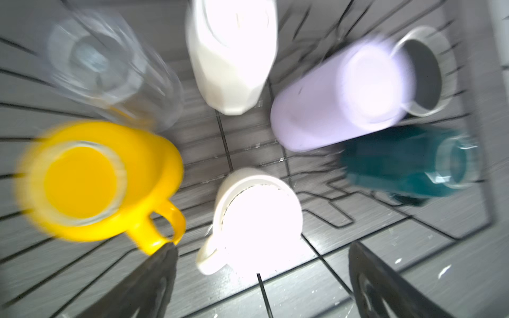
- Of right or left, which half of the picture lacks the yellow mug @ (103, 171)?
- right
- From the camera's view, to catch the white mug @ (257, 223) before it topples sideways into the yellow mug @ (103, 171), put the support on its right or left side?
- left
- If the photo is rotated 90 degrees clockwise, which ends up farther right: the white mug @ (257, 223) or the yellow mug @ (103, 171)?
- the yellow mug
